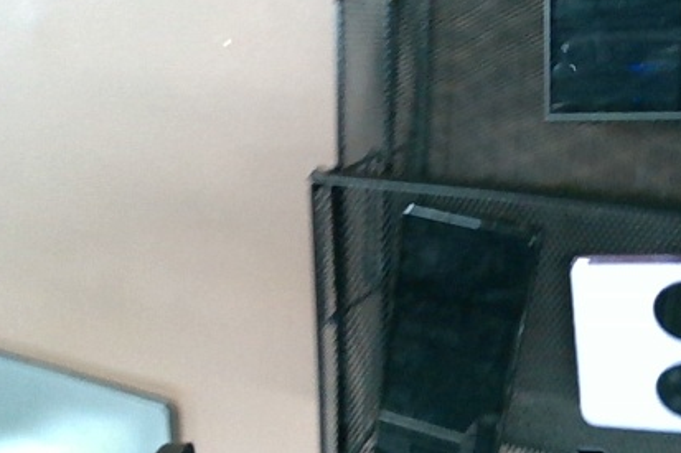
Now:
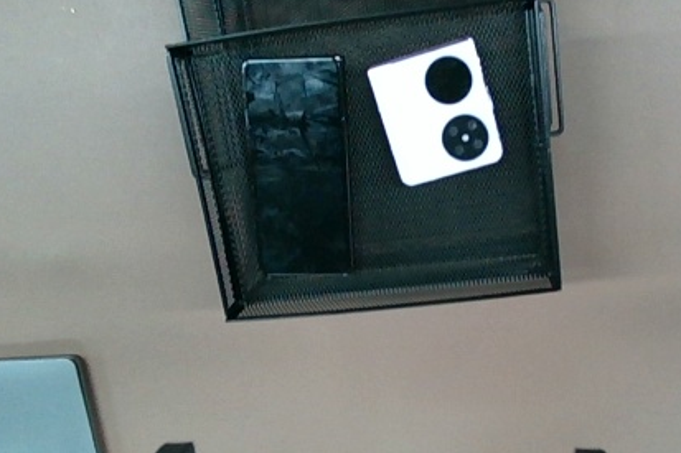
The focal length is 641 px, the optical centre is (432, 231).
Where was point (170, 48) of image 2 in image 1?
[316, 183]
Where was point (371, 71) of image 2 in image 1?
[578, 264]
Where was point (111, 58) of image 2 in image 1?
[258, 105]
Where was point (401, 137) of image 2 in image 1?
[595, 362]
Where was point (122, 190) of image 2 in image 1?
[244, 251]
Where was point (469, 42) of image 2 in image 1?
out of view
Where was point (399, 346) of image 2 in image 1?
out of view
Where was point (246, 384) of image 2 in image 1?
out of view
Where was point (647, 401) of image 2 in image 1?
out of view
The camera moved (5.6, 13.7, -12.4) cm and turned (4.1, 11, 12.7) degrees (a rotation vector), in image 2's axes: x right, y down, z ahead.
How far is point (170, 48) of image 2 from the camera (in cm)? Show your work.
Same point in image 1: (316, 183)
Lens distortion: small
Corrected for the turn = (316, 183) rotated by (-4.1, -11, -12.7) degrees = (181, 270)
Shift in y = 270 - 48 = 222 px
Pixels from centre = 270 - 231 = 39 px
Depth = (focal length * move down - pixels from centre * move ahead) / shift = (641 * 13.7 - 39 * (-12.4)) / 222 = (8781.7 - (-483.6)) / 222 = 9265.3 / 222 = 41.7 cm
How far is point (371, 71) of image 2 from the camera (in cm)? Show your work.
Same point in image 1: (578, 264)
Lens distortion: small
Corrected for the turn = (578, 264) rotated by (-4.1, -11, -12.7) degrees = (462, 290)
Shift in y = 290 - 71 = 219 px
Pixels from centre = 290 - 231 = 59 px
Depth = (focal length * move down - pixels from centre * move ahead) / shift = (641 * 13.7 - 59 * (-12.4)) / 219 = (8781.7 - (-731.6)) / 219 = 9513.3 / 219 = 43.4 cm
